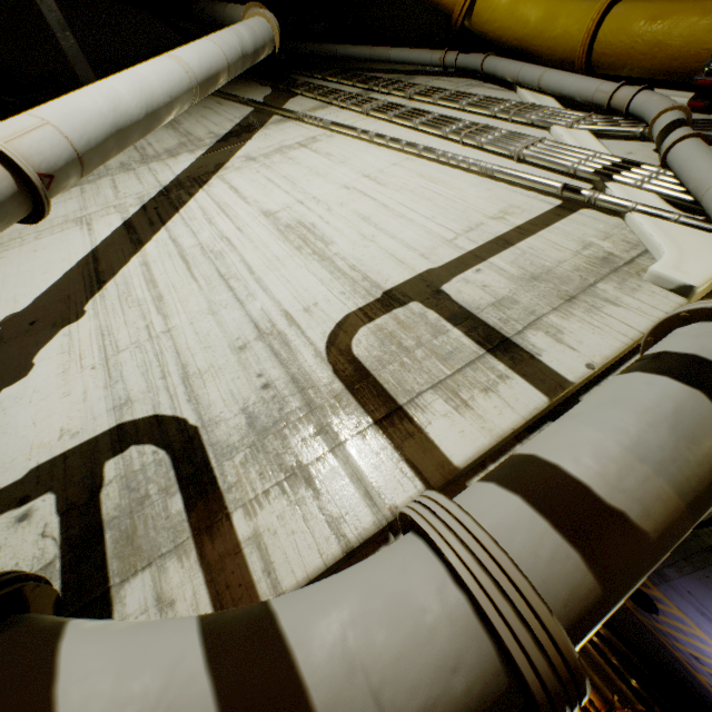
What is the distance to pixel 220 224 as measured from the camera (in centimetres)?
386

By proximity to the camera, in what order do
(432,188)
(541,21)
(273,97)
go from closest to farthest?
(432,188), (541,21), (273,97)

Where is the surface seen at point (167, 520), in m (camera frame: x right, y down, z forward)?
(-0.93, 0.81, 1.76)

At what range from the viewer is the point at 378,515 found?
5.39 feet

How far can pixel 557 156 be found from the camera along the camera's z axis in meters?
3.61

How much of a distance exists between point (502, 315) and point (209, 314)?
2185 mm

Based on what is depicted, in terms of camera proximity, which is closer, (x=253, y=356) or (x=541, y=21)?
(x=253, y=356)

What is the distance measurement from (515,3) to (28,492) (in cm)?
787

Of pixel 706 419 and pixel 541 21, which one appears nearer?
pixel 706 419

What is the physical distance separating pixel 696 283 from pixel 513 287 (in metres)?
1.06

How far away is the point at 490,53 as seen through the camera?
19.2ft

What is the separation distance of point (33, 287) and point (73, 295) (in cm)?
58

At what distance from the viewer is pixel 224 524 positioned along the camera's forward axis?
1.71 meters

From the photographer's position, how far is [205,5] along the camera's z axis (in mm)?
7926

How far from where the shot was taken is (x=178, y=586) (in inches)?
61.1

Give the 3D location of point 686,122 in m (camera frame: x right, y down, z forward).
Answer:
(2.95, -2.08, 3.18)

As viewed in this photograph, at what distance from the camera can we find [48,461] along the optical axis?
2.08 meters

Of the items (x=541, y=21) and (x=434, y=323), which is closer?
(x=434, y=323)

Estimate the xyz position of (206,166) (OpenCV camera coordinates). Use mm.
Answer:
(-2175, -2758, 5176)

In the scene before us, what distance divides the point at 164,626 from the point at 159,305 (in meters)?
2.58

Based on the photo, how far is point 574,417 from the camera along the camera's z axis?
1297 millimetres

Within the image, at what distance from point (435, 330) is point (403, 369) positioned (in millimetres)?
396

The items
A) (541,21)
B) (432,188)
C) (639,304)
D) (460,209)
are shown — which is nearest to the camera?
(639,304)
